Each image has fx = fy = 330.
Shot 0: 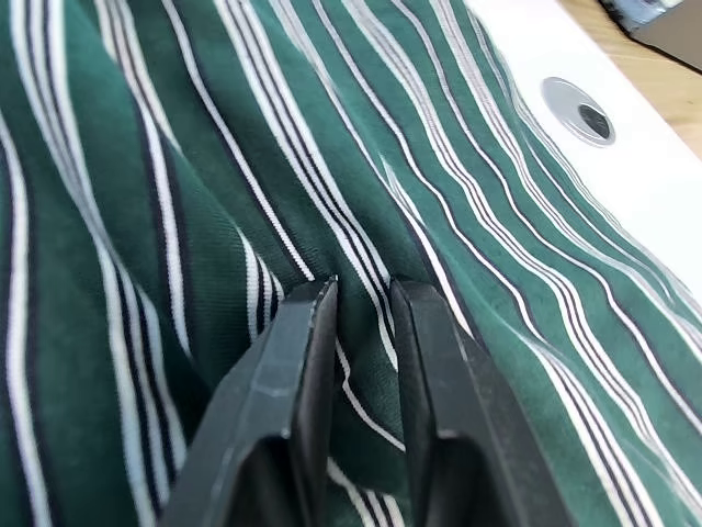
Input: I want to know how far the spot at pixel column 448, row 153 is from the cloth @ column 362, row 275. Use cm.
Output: 8.5
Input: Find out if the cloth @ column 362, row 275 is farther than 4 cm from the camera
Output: yes
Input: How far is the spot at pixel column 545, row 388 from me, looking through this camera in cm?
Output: 9.7
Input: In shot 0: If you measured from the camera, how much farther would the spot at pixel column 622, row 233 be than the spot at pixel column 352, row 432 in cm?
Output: 9.8
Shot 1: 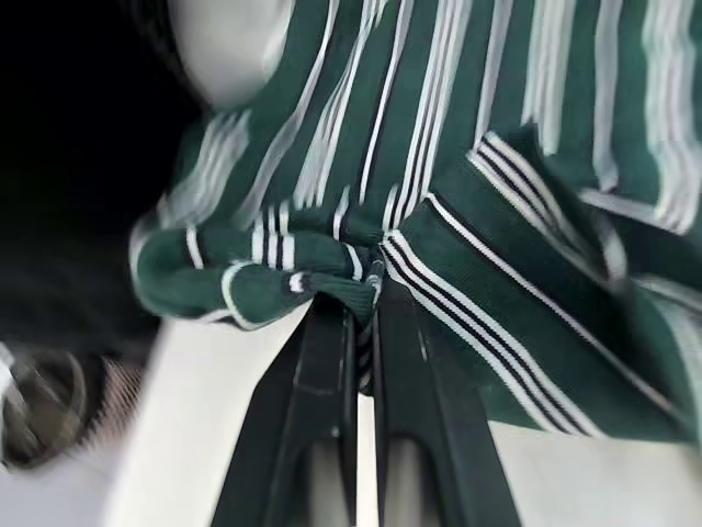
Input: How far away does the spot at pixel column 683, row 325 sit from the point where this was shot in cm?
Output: 9.1
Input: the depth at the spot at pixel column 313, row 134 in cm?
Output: 15.2
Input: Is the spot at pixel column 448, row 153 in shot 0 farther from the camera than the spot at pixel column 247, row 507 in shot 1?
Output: yes
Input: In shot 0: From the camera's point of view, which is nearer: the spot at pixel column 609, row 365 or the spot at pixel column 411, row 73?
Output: spot at pixel column 609, row 365
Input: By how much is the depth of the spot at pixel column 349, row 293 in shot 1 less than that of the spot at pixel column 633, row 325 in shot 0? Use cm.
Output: 6.9
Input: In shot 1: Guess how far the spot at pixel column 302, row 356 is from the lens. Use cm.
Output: 6.2
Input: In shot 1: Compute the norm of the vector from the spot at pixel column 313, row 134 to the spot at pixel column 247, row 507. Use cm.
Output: 14.4
